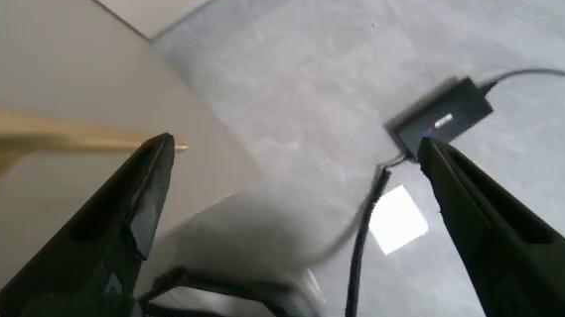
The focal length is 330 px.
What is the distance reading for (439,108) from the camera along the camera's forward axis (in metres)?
0.739

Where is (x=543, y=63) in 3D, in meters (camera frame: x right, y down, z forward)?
(0.597, -0.218, 0.750)

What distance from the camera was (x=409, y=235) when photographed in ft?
2.582

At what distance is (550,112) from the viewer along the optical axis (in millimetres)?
739

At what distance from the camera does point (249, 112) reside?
2.538 ft

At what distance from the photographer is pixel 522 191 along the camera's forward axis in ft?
2.504

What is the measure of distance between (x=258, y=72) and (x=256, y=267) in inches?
18.67

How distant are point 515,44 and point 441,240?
489 mm

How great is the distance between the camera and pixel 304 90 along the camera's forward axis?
2.518ft

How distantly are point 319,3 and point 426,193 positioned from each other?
0.511 meters

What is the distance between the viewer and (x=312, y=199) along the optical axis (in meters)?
0.785

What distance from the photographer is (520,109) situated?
0.741m

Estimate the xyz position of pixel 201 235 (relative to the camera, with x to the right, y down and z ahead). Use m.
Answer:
(-0.198, 0.186, 0.785)

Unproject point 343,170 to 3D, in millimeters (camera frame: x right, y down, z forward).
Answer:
(144, 30, 783)

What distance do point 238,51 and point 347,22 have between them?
0.258 metres

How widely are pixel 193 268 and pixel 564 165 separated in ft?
2.962

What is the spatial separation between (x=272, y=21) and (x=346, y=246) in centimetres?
56.3

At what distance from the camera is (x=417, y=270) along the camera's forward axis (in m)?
0.800
